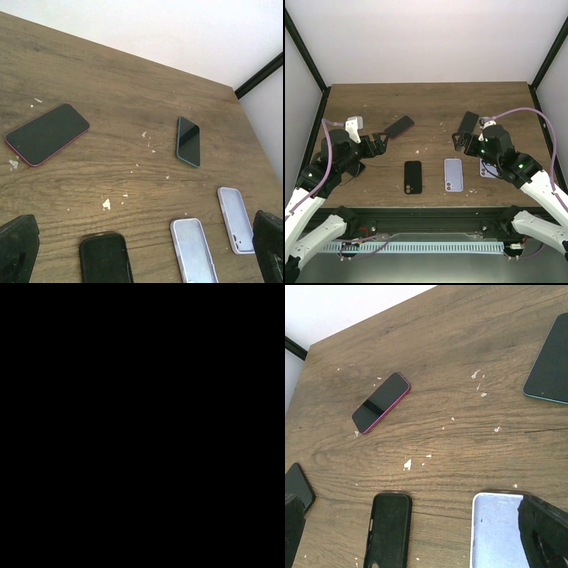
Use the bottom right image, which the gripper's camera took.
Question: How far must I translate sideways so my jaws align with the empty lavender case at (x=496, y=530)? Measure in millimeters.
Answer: Estimate: 111mm right.

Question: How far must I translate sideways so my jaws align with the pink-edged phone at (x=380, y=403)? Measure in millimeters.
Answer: Estimate: 63mm left.

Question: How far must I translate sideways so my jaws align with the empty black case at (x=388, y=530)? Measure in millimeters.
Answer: Estimate: 34mm left.

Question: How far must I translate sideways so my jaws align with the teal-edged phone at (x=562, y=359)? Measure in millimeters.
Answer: Estimate: 216mm right.

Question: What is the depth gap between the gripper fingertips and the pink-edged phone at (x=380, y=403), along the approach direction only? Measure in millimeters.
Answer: About 398mm, forward only.

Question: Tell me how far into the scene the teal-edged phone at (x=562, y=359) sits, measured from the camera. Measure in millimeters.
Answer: It's roughly 323mm from the lens.

